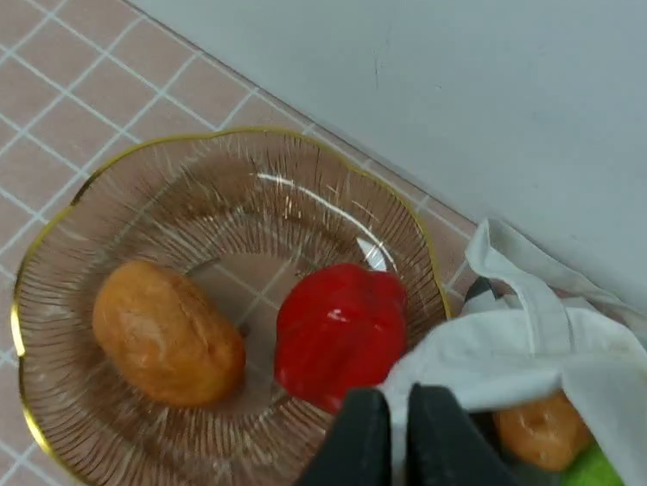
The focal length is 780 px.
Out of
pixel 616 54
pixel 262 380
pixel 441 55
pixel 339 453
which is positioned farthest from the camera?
pixel 262 380

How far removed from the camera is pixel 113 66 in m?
0.537

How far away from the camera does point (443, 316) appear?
1.531ft

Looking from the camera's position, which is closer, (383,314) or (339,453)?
(339,453)

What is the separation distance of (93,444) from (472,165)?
0.269m

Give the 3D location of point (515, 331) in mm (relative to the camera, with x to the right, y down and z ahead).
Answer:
(97, 45, 394)

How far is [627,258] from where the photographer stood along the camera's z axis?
46.2 cm

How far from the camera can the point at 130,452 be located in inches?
17.24

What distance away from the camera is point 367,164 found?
536 mm

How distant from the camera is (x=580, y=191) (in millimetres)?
432

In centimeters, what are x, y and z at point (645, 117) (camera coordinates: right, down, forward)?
(14.7, -5.7, 35.1)

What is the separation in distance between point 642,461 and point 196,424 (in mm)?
244

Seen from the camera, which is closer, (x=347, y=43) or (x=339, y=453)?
(x=339, y=453)

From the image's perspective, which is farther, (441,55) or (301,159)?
(301,159)

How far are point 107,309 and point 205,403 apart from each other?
7.5 cm

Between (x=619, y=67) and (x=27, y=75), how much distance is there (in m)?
0.377

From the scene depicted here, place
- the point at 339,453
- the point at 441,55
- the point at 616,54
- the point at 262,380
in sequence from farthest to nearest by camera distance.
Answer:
the point at 262,380, the point at 441,55, the point at 616,54, the point at 339,453

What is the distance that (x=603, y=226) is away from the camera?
1.469ft

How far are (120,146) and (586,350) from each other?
314mm

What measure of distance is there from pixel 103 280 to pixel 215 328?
8.3cm

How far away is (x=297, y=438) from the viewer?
1.527 ft

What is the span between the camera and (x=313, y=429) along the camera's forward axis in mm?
469

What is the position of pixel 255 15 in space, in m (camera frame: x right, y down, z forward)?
(-0.041, -0.138, 0.474)
